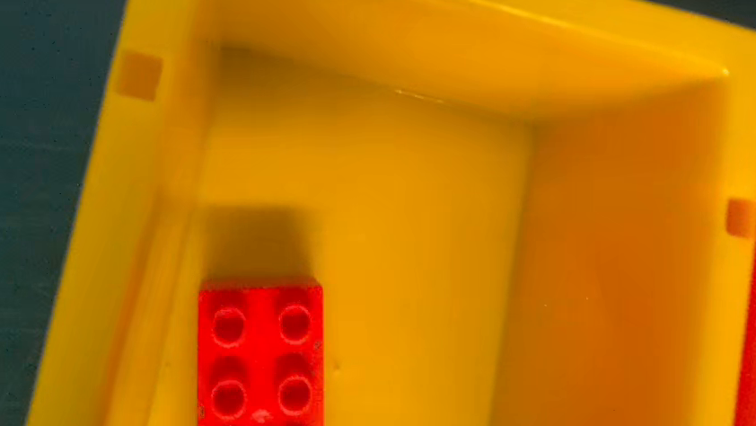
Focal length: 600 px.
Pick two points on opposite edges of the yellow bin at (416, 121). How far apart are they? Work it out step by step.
Actual size ≈ 11.7 cm
Edges: (73, 236), (735, 395)
Size in pixels = √((735 - 73)² + (395 - 236)²) = 681 px
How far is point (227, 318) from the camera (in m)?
0.146
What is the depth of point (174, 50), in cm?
9.8
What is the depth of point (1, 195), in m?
0.164
